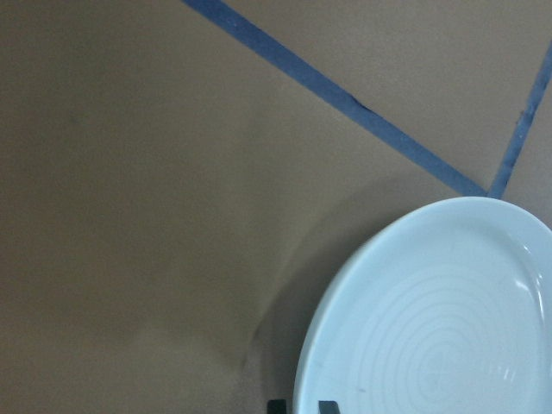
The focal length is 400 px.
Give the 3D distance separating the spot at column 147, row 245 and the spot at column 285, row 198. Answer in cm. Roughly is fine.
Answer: 6
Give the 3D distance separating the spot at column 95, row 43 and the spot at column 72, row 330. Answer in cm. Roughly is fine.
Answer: 11
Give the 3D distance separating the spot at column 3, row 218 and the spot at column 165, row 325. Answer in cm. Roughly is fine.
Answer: 7
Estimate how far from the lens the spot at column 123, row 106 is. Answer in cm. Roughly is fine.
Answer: 15
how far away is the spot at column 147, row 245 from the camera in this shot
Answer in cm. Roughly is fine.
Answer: 16
